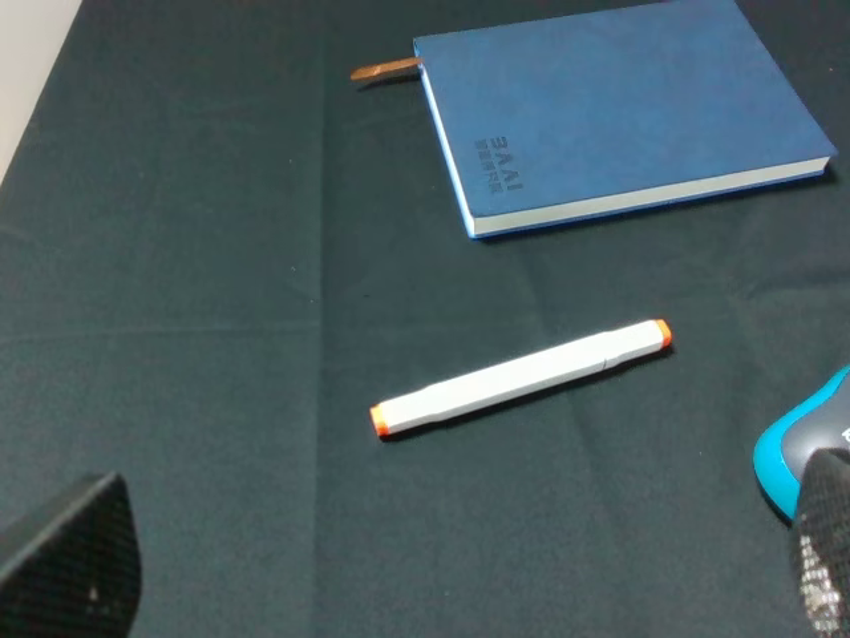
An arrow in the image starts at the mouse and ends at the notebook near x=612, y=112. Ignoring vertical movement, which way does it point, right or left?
Left
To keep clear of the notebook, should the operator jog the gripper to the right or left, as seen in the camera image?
Left
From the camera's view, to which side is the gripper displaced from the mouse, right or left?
Left
